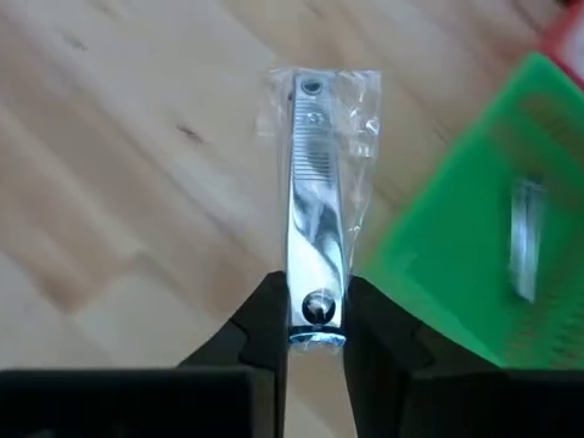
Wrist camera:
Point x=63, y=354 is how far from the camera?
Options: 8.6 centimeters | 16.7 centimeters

16.7 centimeters

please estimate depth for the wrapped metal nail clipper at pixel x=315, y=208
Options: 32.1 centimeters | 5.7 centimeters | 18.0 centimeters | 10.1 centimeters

10.1 centimeters

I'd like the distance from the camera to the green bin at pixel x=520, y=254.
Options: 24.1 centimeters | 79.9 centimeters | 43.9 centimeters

24.1 centimeters

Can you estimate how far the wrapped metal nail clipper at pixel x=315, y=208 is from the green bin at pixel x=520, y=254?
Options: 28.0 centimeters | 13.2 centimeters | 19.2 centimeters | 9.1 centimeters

19.2 centimeters

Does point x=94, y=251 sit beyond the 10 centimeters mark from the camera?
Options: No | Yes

Yes

